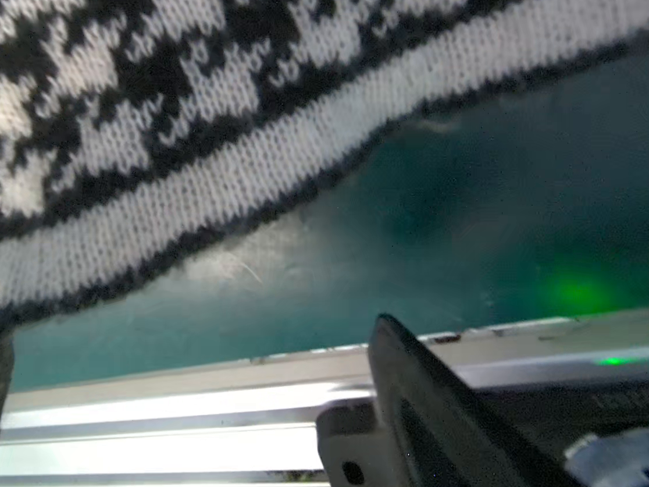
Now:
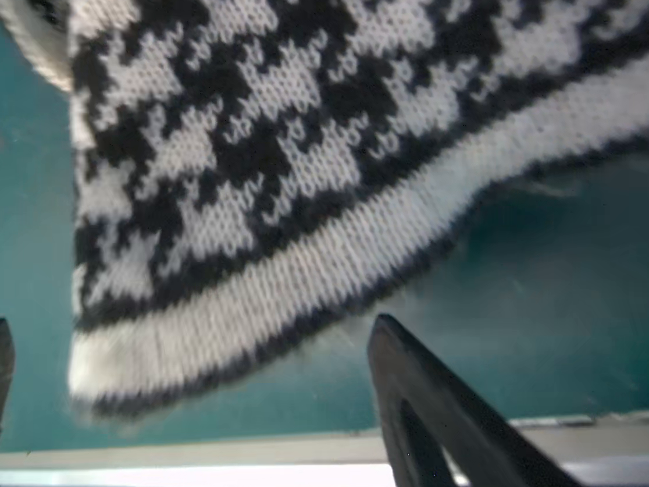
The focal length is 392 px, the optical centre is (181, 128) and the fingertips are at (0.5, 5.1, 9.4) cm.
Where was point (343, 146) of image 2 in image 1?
[244, 72]
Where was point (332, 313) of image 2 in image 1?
[216, 232]
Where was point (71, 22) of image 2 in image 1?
out of view
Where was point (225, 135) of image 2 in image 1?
[126, 52]
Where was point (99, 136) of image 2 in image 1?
out of view
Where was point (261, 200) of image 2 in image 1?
[159, 120]
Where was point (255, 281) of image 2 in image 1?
[147, 200]
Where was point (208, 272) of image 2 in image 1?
[101, 189]
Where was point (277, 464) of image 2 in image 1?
[185, 394]
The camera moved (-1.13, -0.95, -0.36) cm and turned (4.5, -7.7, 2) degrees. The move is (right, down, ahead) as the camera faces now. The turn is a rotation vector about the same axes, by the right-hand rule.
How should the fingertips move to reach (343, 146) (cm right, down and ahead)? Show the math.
Match in image 1: (244, 72)
Lens distortion: small, but non-square pixels can throw off triangulation
Estimated depth ≈ 10.1 cm
Right of the camera = (x - centre x) · depth / focal length = (343 - 181) · 10.1 / 392 = 4.2 cm
Down from the camera = (y - centre y) · depth / focal length = (146 - 128) · 10.1 / 392 = 0.5 cm
From the fingertips = (right, down, depth) - fingertips = (4.2, 0.5, 10.1) - (0.5, 5.1, 9.4) = (3.7, -4.6, 0.7) cm
If I closed now, would that point be between the fingertips? no
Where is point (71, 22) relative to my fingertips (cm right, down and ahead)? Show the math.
Match in image 1: out of view, so can't triangulate
Estimated depth ≈ 11.1 cm
Right of the camera ≈ -3.1 cm
Down from the camera ≈ -2.8 cm
From the fingertips = (right, down, depth) - fingertips = (-3.1, -2.8, 11.1) - (0.5, 5.1, 9.4) = (-3.6, -7.9, 1.7) cm
If I closed now, would that point be between the fingertips? no
